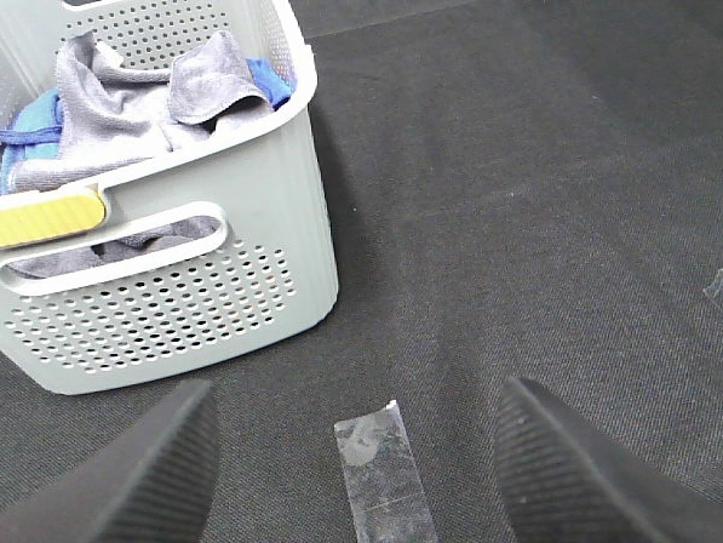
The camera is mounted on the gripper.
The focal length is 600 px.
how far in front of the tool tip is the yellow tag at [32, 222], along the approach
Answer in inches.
~7.0 in
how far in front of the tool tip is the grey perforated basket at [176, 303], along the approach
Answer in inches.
~9.3 in
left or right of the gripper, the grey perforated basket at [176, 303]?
left
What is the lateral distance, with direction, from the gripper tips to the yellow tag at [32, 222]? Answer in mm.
153 mm to the left
